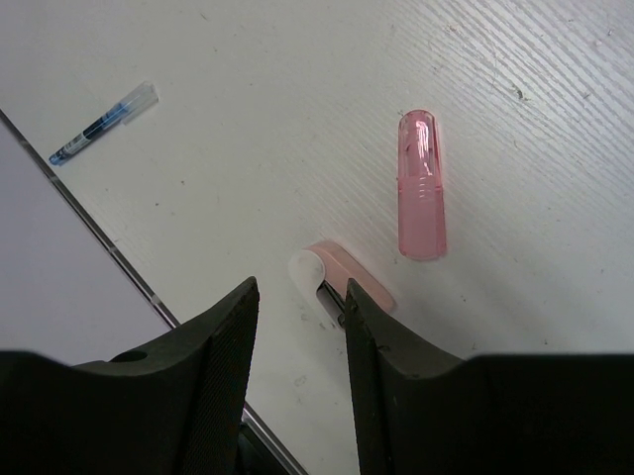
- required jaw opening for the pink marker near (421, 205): 0.9 in
